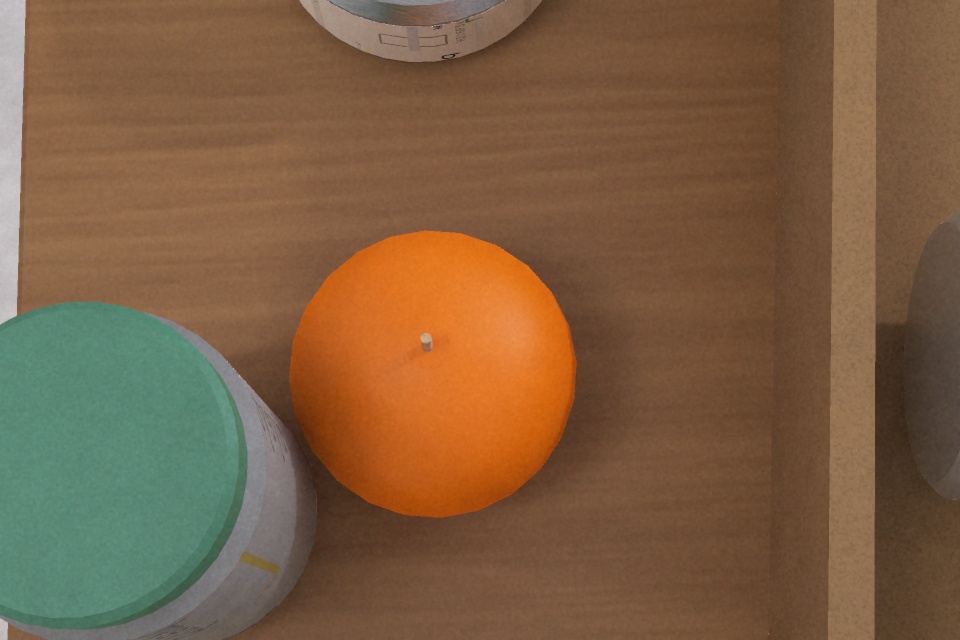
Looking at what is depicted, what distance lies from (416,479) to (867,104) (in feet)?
0.460

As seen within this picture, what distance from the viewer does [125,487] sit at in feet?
0.978

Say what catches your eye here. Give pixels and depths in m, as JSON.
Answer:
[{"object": "jar", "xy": [140, 482], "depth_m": 0.298}]

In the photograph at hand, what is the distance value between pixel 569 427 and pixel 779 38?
0.131 metres

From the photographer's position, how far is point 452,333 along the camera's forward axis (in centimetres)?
35.9

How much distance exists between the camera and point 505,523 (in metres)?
0.416

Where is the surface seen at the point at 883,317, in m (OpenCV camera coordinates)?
(0.113, -0.001, 0.424)

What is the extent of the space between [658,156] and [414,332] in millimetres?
116

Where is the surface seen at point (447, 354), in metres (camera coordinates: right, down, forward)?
(-0.008, 0.008, 0.357)

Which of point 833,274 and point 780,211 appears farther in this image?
point 780,211

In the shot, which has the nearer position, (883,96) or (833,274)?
(833,274)

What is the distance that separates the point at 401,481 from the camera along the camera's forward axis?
1.198 ft

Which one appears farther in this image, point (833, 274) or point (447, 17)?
point (447, 17)

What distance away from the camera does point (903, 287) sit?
426 mm

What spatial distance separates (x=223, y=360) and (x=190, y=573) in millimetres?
49

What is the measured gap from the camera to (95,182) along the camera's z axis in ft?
1.438

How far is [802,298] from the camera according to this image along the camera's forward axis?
38.7 cm

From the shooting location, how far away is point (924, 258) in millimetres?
402
